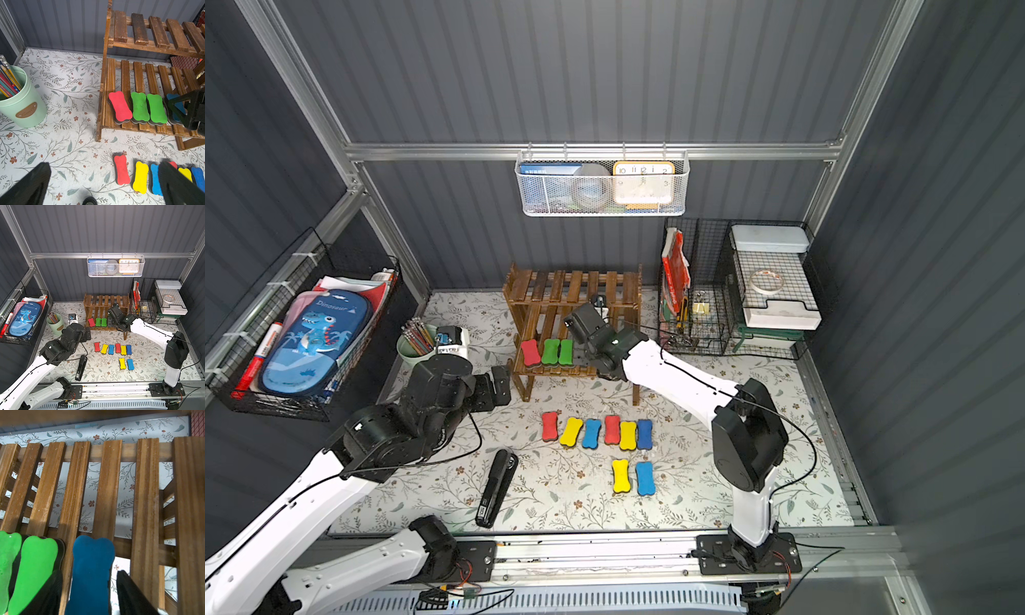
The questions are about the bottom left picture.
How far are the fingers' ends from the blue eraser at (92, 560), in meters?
0.014 m
